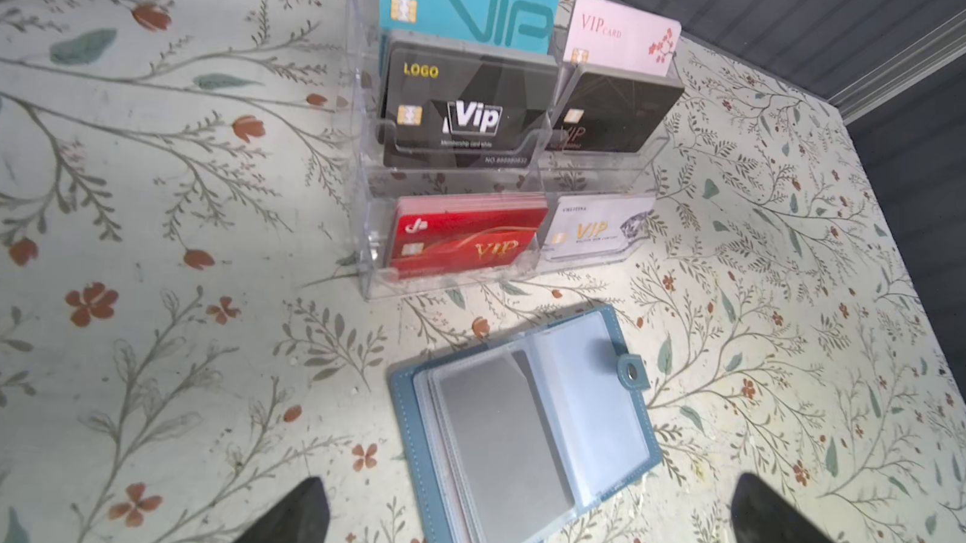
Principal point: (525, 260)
What move, in millimetres along the camera axes (x right, y down, z forward), would bring the gripper's fingertips exactly to the black credit card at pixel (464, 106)? -30, -124, 107
